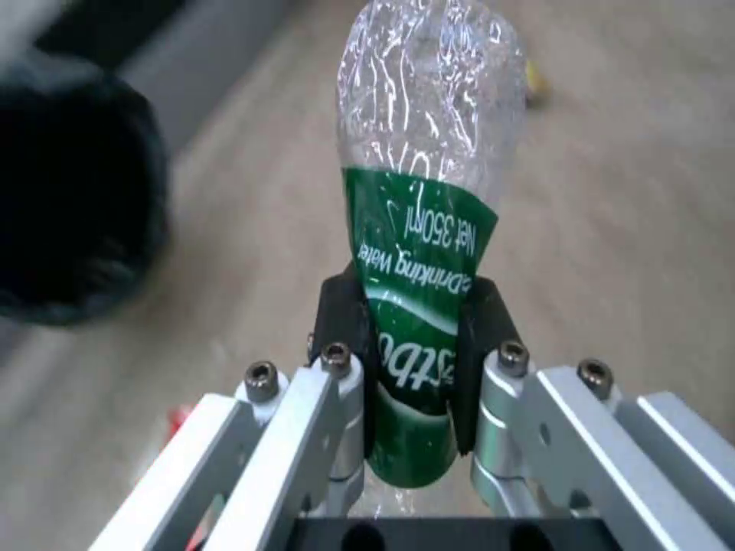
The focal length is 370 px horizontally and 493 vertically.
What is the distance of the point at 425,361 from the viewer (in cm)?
10.1

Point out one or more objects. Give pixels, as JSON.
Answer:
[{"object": "bottle", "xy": [422, 230]}]

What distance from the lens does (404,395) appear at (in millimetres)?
102
